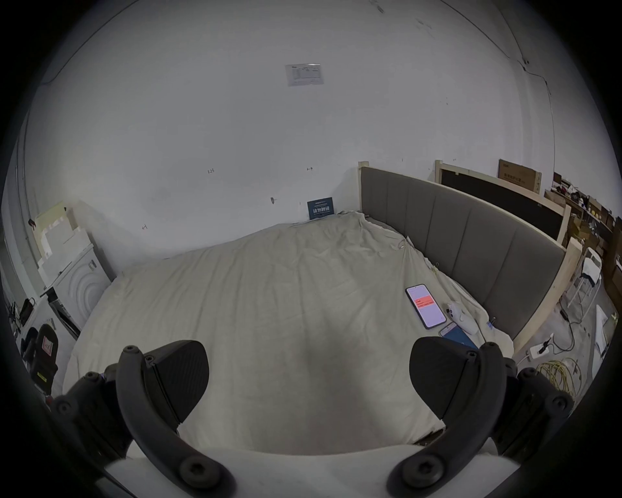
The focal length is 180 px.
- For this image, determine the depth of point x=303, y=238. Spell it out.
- Nine hundred eighty-five millimetres.
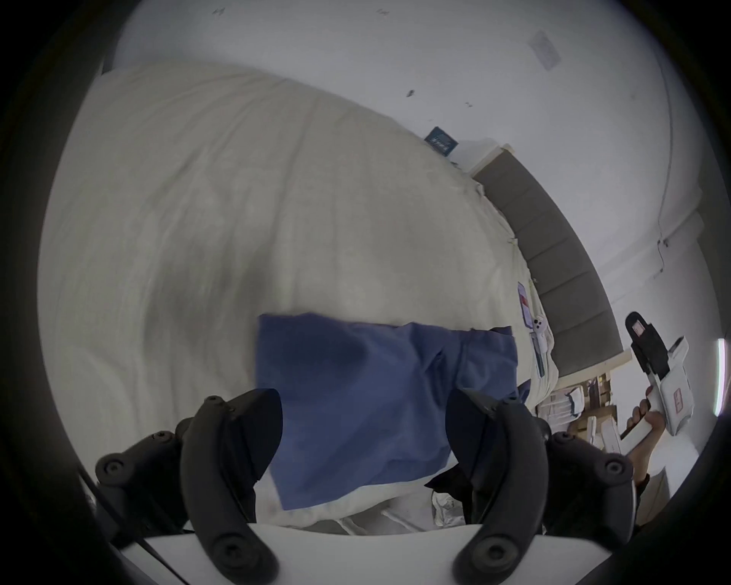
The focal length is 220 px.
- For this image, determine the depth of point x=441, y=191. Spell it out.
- Five hundred seventy-five millimetres.
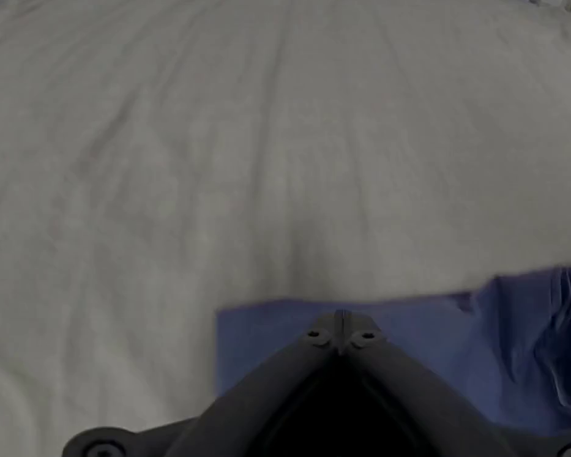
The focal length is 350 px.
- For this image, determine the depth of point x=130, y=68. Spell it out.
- Three hundred fifty-three millimetres.
